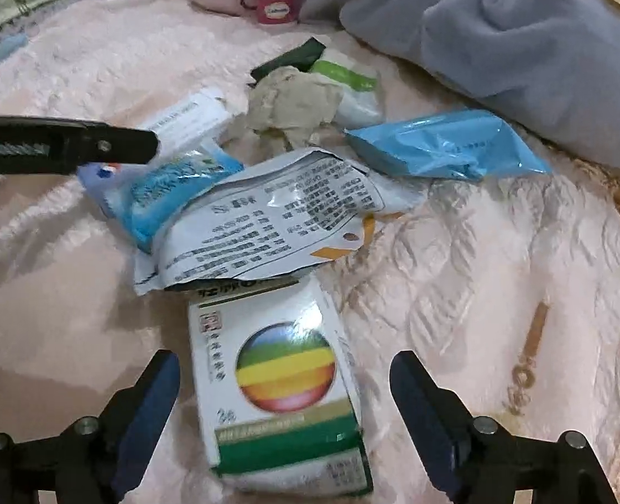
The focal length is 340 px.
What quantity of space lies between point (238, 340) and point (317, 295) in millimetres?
33

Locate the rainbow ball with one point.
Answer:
(282, 368)

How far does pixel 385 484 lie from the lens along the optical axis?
0.337 feet

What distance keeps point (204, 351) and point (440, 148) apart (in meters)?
0.15

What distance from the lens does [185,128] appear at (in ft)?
0.68

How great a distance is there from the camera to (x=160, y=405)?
8.5cm

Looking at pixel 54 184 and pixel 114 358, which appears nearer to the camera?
pixel 114 358

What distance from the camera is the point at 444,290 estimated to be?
0.15 meters

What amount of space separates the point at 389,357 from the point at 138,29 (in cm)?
50.3

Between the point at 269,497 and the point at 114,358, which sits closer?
the point at 269,497

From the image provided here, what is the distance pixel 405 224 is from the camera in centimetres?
18.0

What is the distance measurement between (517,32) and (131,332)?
0.906 feet

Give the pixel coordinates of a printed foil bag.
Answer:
(271,218)

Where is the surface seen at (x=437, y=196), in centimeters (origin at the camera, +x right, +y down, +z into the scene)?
(7.5, -3.3, 18.9)

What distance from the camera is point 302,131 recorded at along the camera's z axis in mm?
192

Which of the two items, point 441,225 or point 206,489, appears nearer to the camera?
point 206,489

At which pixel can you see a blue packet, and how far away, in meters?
(443, 146), 0.172 meters

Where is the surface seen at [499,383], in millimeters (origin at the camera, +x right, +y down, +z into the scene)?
(85, 56, 126)

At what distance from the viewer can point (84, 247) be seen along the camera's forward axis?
0.17 m

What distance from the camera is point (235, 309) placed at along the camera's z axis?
12.3 centimetres
